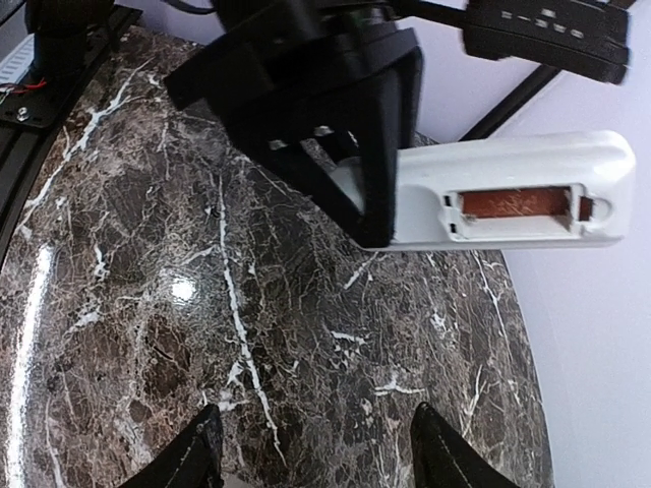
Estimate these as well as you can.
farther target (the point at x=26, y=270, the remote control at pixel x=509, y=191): point at x=26, y=270
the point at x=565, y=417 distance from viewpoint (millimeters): 433
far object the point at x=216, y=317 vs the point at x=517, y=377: point at x=517, y=377
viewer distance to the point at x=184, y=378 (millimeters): 237
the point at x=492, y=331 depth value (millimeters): 461
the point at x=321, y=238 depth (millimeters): 379
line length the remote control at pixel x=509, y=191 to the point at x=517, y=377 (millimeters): 454
